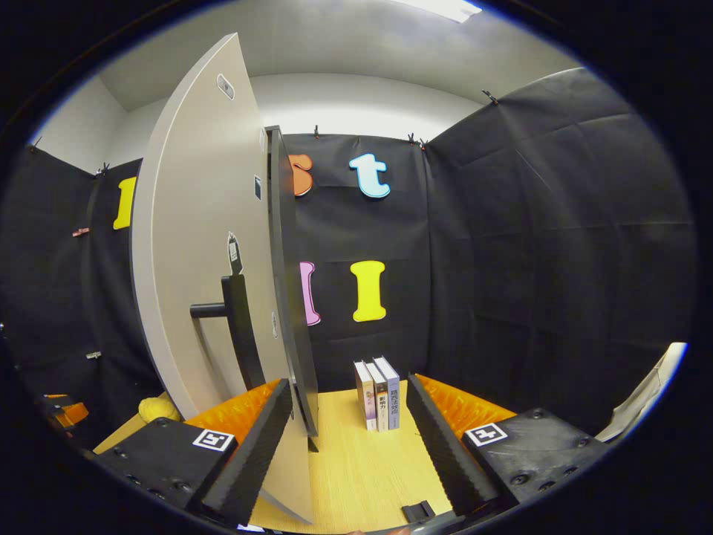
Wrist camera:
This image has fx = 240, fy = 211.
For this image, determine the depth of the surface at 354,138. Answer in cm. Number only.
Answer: 102.2
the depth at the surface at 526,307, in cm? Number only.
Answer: 60.7
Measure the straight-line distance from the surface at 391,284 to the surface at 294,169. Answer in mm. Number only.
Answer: 706
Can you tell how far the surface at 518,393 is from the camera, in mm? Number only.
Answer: 563
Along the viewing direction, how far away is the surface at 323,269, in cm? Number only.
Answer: 95.2
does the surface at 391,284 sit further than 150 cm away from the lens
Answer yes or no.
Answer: no
